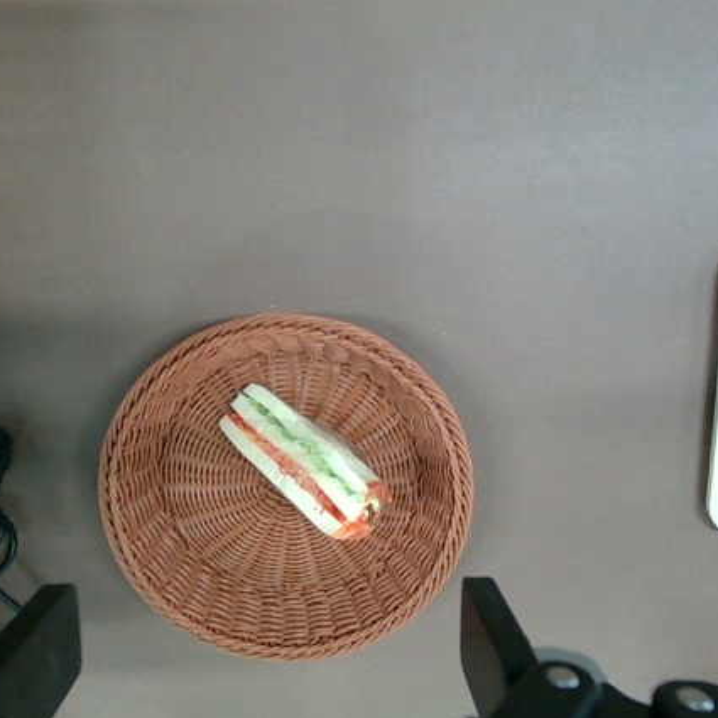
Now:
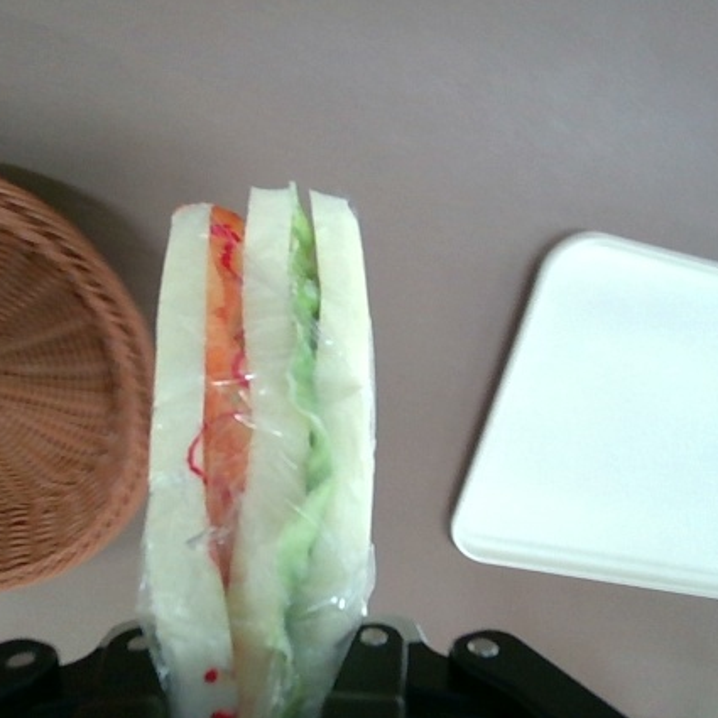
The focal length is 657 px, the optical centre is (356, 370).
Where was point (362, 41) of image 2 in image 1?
[548, 152]
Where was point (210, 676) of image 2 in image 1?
moved
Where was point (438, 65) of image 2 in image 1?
[607, 151]
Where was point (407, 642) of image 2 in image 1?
on the gripper
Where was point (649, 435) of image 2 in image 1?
out of view
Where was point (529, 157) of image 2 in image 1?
[694, 196]
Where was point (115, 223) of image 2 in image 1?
[395, 334]
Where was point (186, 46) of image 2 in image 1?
[425, 194]
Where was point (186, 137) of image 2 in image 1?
[436, 257]
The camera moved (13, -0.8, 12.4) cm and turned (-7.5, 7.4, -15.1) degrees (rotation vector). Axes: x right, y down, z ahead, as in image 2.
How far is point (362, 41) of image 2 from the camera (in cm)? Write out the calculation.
In image 1: (548, 152)
Lens distortion: small
With the camera's turn undone = (548, 152) rotated by (7.5, -7.4, 15.1) degrees = (528, 111)
Shift in x = 528 − 362 = 166 px
Pixels from centre = 528 − 356 = 172 px
Depth = (focal length × move right − pixels from centre × move ahead) ÷ shift = (657 × 13 − 172 × 12.4) ÷ 166 = (8541 − 2132.8) ÷ 166 = 6408.2 ÷ 166 = 38.6 cm
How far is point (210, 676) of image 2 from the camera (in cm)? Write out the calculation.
In image 1: it moved, so can't triangulate
Estimated depth ≈ 10.2 cm
